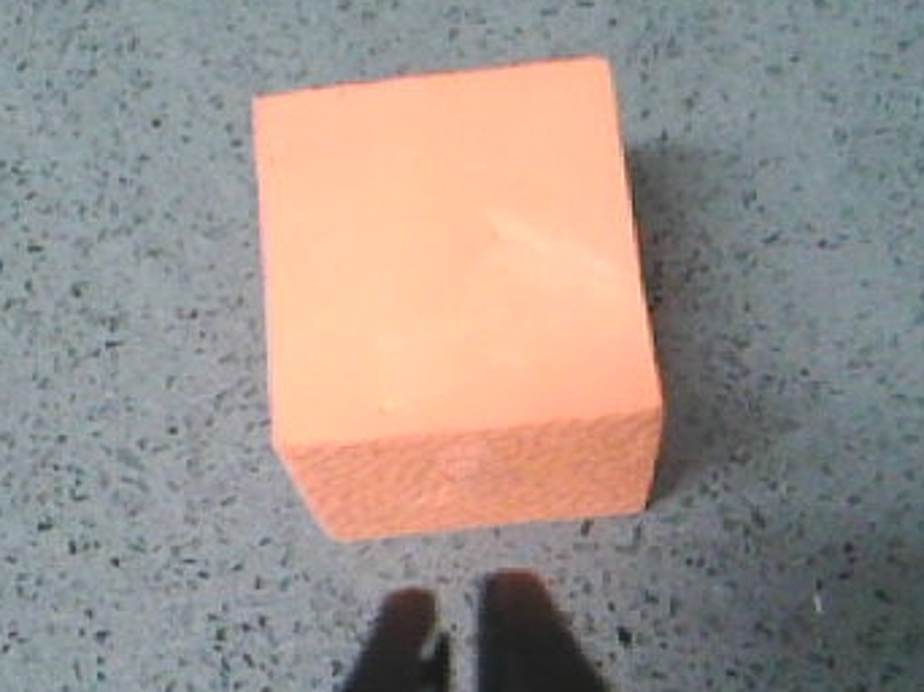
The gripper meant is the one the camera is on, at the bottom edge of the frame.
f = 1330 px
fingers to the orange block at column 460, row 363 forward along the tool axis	8.7 cm
